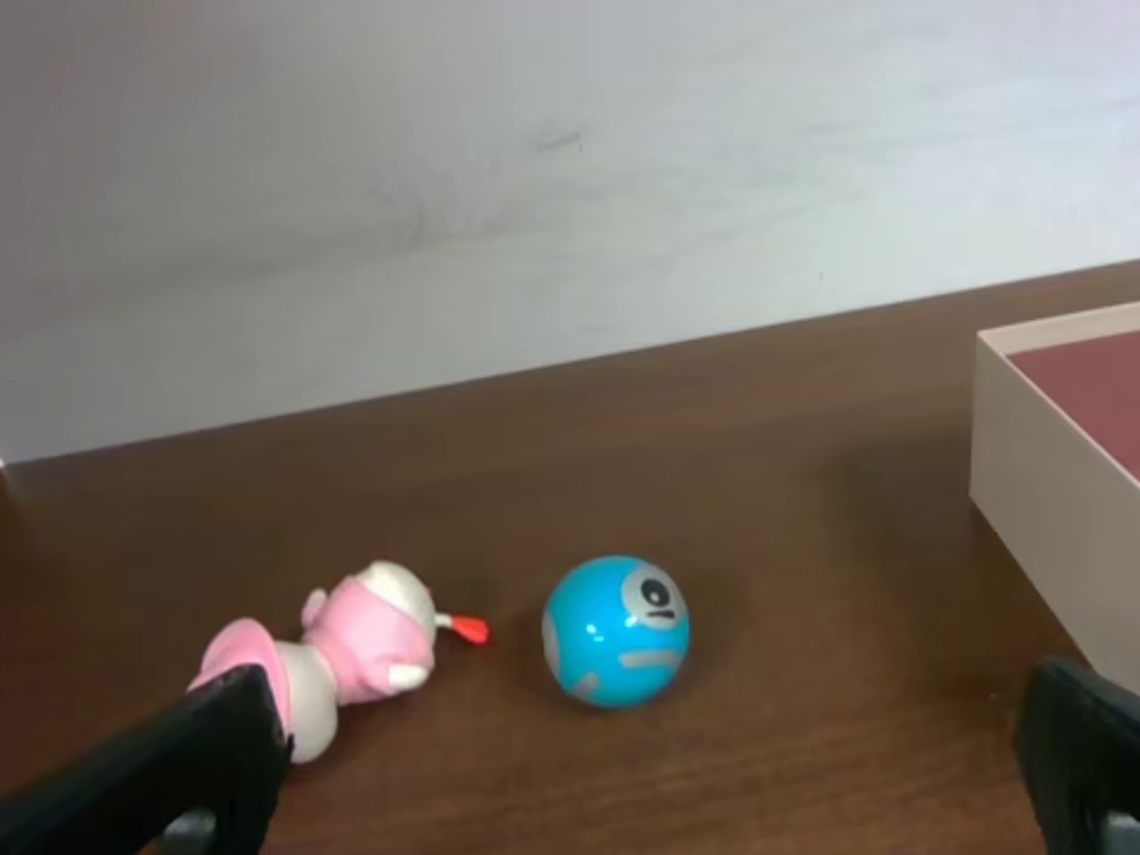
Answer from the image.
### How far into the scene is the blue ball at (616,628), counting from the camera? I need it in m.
0.287 m.

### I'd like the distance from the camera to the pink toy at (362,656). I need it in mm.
321 mm.

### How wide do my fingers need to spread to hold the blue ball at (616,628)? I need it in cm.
5.7 cm.

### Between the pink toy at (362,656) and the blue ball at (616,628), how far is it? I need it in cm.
11.5 cm.

